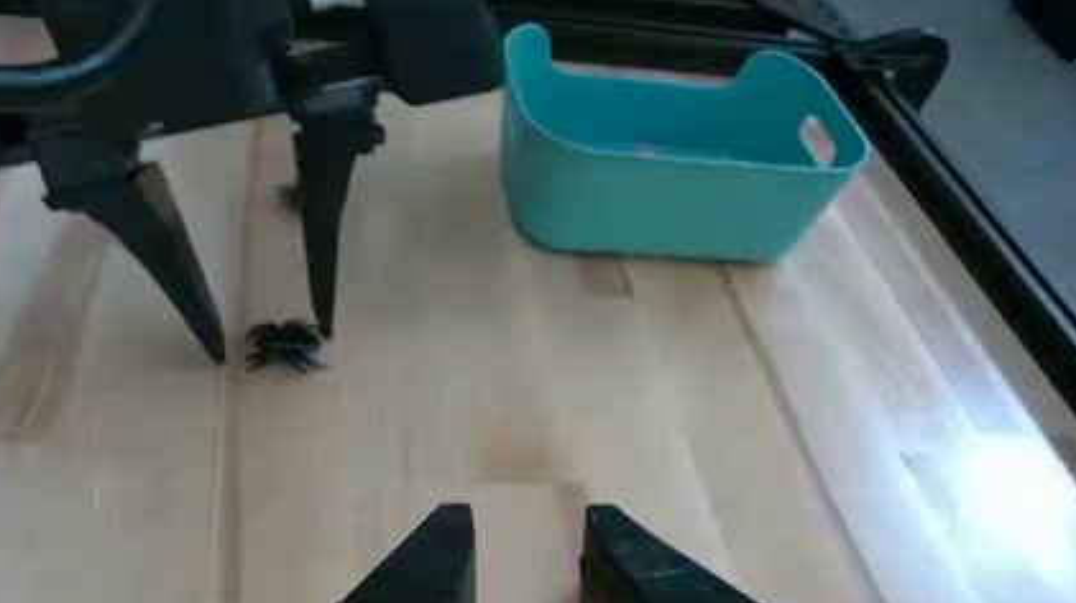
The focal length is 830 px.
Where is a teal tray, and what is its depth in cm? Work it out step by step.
Location: (660, 164)
Endpoints: (505, 134), (856, 171)
Size in pixels = sqrt((856 - 505)**2 + (171 - 134)**2) = 353 px
Actual size ~ 14.5 cm
Distance from the camera = focal length * actual size / size in pixels = 830 * 14.5 / 353 = 34.1 cm
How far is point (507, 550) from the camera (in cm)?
26.7
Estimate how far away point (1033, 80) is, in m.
2.667
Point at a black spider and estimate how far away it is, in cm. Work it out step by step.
Location: (284, 341)
Endpoints: (251, 346), (320, 346)
Size in pixels = 320 - 251 = 69 px
Actual size ~ 2.5 cm
Distance from the camera = focal length * actual size / size in pixels = 830 * 2.5 / 69 = 30.1 cm
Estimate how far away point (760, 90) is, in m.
0.406
